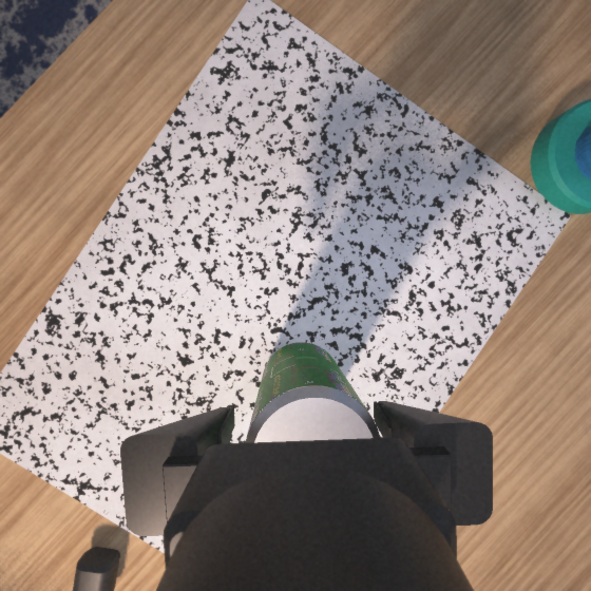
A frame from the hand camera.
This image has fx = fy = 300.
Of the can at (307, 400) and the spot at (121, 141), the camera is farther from the spot at (121, 141).
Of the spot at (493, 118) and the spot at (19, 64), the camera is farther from the spot at (19, 64).
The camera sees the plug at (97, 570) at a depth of 0.241 meters.
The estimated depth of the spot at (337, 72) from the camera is 0.256 meters.
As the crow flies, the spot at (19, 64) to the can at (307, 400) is 1.375 meters.
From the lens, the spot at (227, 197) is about 0.256 meters away.
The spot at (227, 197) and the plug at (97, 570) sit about 0.317 meters from each other.
